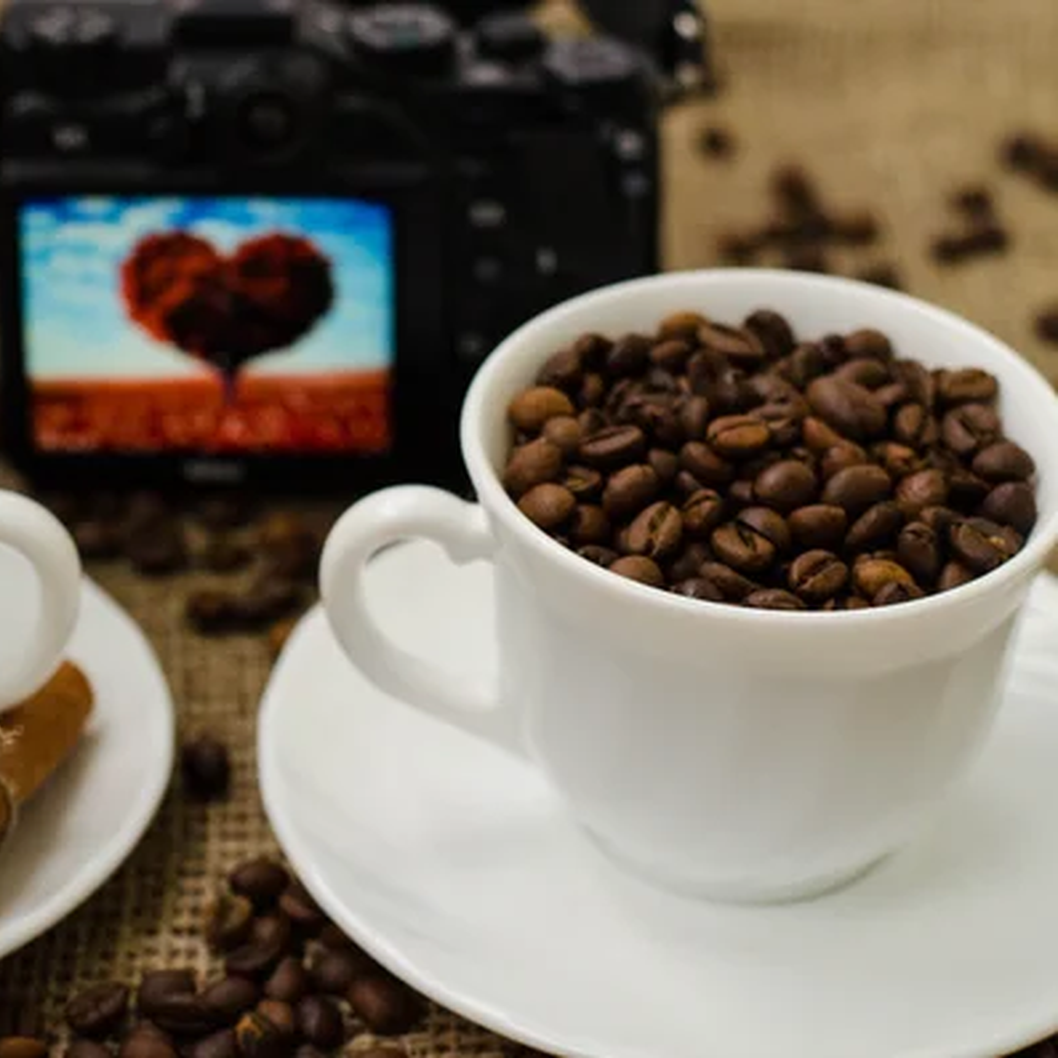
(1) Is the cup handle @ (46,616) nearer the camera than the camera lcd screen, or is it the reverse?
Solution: The cup handle.
